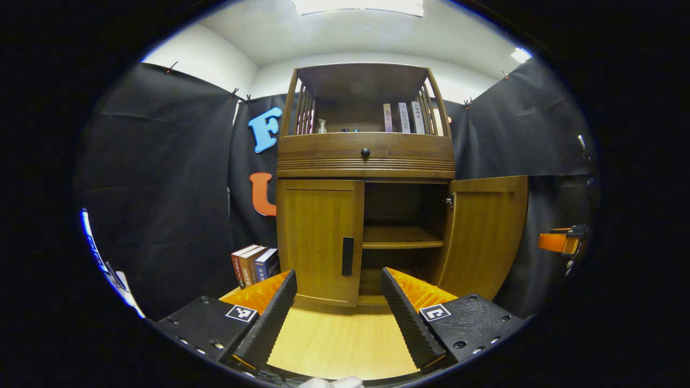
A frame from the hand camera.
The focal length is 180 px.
point-to-point distance the shoe cabinet near (365, 161)–the point at (270, 147): 75 cm
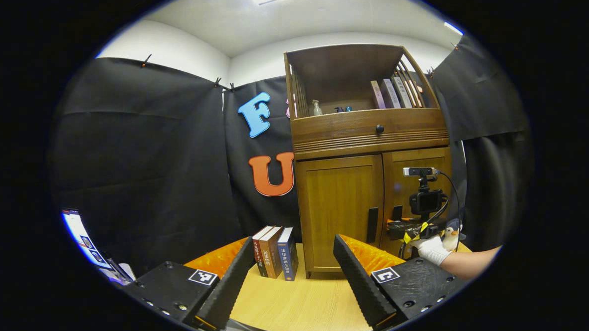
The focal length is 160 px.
point-to-point distance the wooden shoe cabinet near (373, 141)–the point at (218, 138): 91 cm
